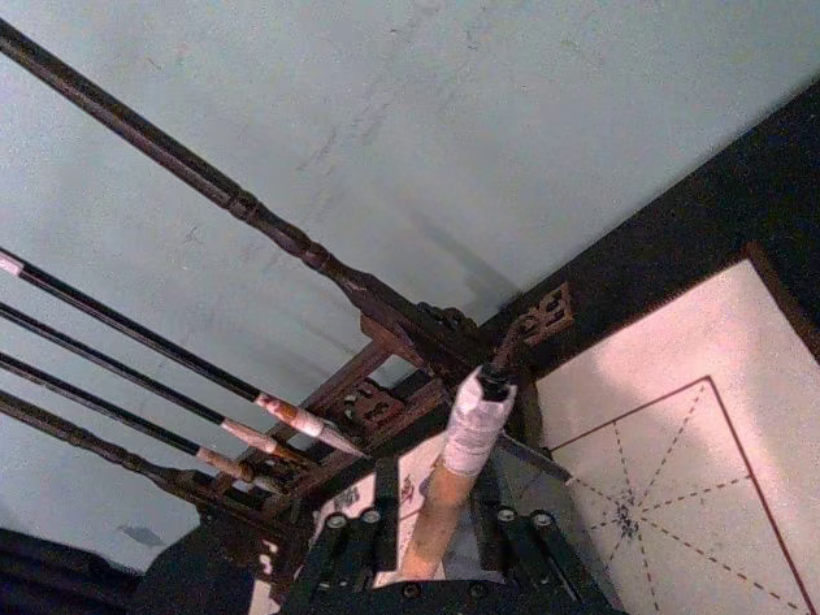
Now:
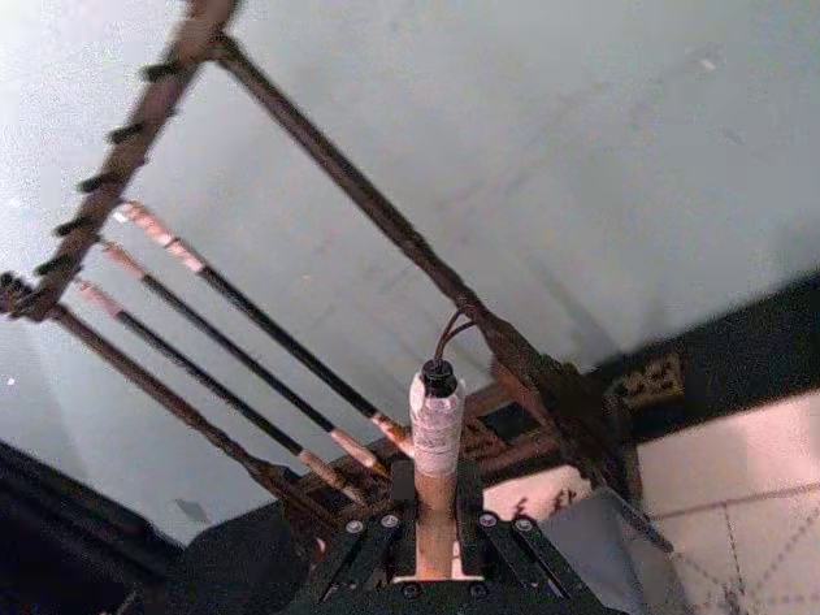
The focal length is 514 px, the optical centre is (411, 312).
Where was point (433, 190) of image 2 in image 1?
[288, 152]
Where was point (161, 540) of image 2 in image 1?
[120, 572]
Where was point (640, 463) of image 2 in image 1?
[539, 398]
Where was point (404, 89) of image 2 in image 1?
[227, 43]
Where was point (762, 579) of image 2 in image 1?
[648, 487]
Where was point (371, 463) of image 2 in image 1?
[272, 448]
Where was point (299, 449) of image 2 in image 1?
[196, 448]
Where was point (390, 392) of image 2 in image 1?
[299, 373]
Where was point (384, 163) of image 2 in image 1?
[229, 130]
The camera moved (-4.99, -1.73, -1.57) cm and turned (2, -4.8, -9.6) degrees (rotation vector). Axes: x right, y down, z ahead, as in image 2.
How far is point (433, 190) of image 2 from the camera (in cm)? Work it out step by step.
In image 1: (288, 152)
Lens distortion: small
With the camera's turn undone = (288, 152) rotated by (-2, 4.8, 9.6) degrees = (360, 159)
Disparity in x = 360 − 433 = -73 px
Pixels from centre = 360 − 411 = -51 px
Depth = (focal length × move right − pixels from centre × move ahead) / disparity = (514 × (-4.99) − (-51) × (-1.57)) / (-73) = (-2564.86 − 80.07) / (-73) = -2644.93 / (-73) = 36.2 cm
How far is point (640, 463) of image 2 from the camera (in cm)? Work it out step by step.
In image 1: (539, 398)
Lens distortion: small
With the camera's turn undone = (539, 398) rotated by (-2, 4.8, 9.6) degrees = (568, 443)
Disparity in x = 568 − 640 = -72 px
Pixels from centre = 568 − 411 = 157 px
Depth = (focal length × move right − pixels from centre × move ahead) / disparity = (514 × (-4.99) − 157 × (-1.57)) / (-72) = (-2564.86 − (-246.49)) / (-72) = -2318.37 / (-72) = 32.2 cm
